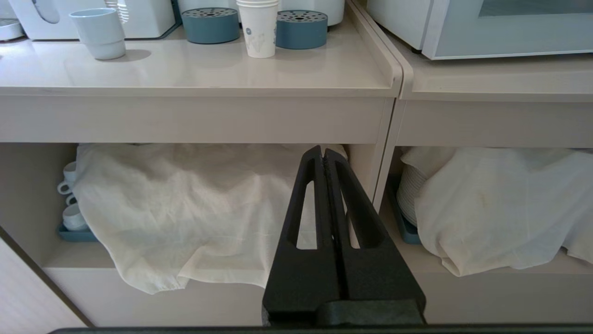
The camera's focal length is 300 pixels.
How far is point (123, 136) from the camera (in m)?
0.52
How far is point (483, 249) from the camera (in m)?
0.77
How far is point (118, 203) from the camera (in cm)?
76.4
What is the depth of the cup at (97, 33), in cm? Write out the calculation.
Actual span: about 7.3 cm
Endpoints: (80, 40), (121, 26)
Apparent span = sqrt((121 - 80)^2 + (40 - 26)^2) = 43 px
Depth = focal length * actual span / apparent span = 300 * 7.3 / 43 = 50.9 cm
